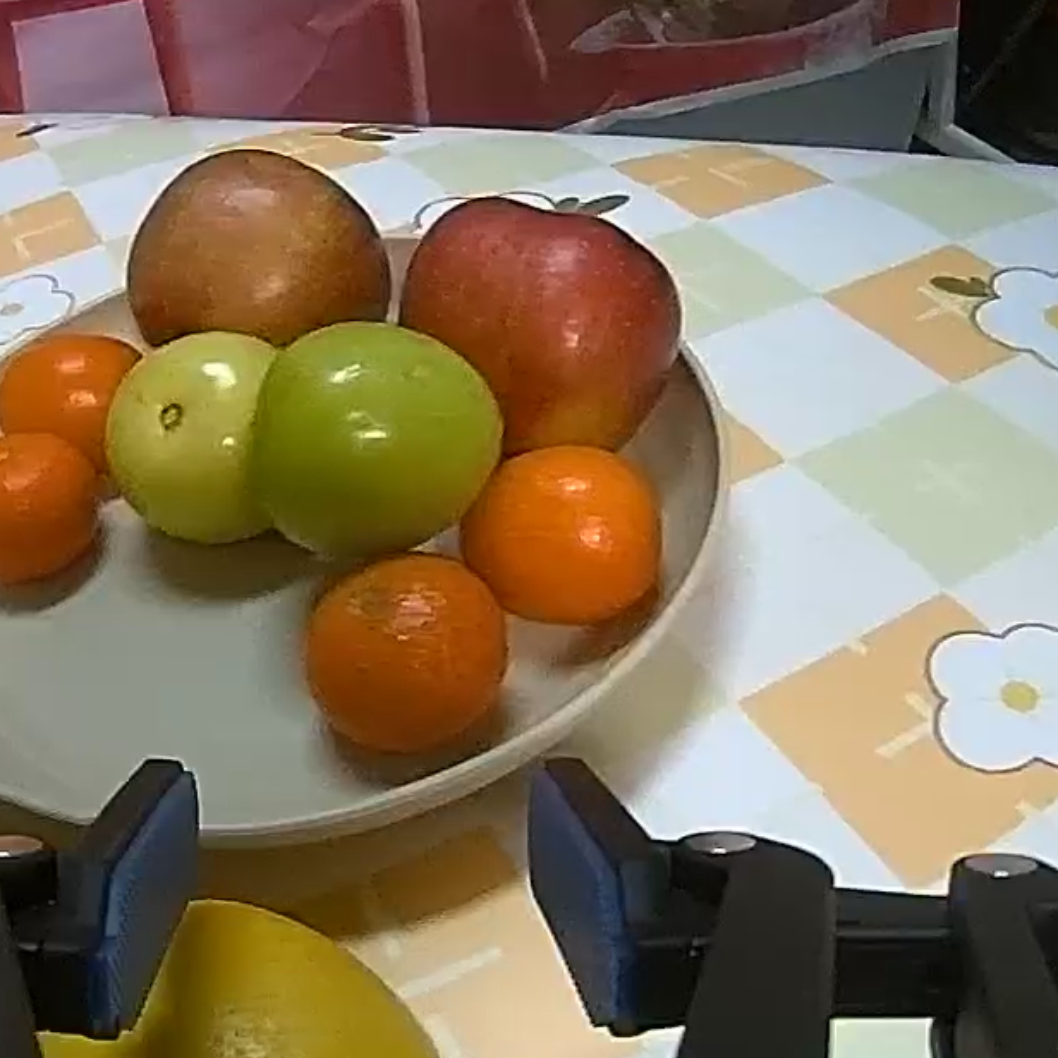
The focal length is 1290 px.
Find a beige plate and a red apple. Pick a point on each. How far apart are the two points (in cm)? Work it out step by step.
Beige plate: pixel (157, 653), depth ≈ 27.3 cm
Red apple: pixel (557, 303), depth ≈ 25.6 cm
Gap in the image plane ≈ 11.1 cm
Depth gap = 27.3 - 25.6 = 1.7 cm
Distance = sqrt(gap in the image plane^2 + depth gap^2) = sqrt(11.1^2 + 1.7^2) = 11.2 cm
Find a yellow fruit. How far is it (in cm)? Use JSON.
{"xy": [272, 1033], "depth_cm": 15.2}
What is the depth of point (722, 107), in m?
1.12
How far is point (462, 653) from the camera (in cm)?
22.7
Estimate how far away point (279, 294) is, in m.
0.30
